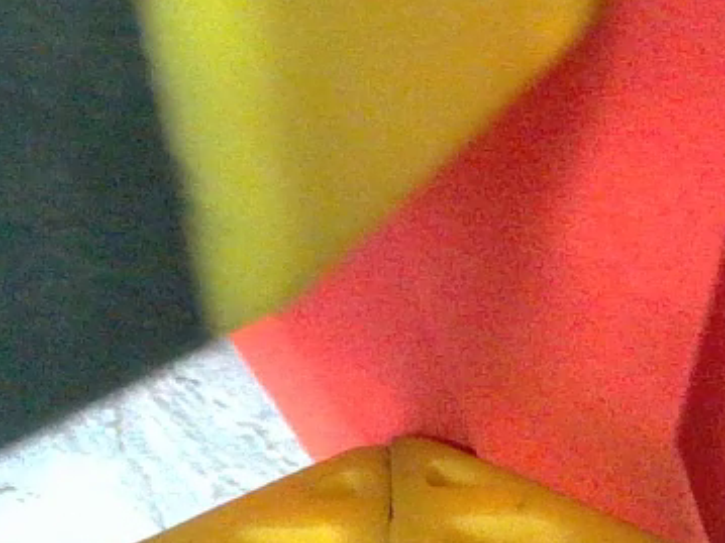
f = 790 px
Prompt: Left or right of the gripper: the red paper sheet at (534, 315)? Reply in plain English.
Response: For the red paper sheet at (534, 315), it's right.

Prompt: What's the range from the camera to the red paper sheet at (534, 315)? Reply in plain English.
Response: Around 7.8cm.

